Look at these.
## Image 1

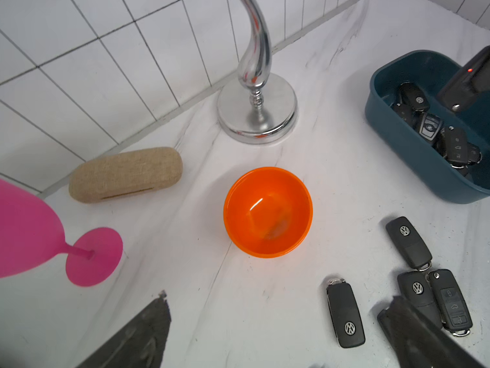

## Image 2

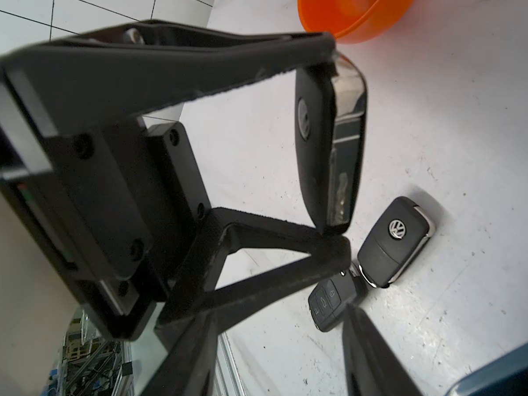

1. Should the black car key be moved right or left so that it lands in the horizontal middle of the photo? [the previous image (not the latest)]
Left
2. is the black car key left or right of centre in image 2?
Right
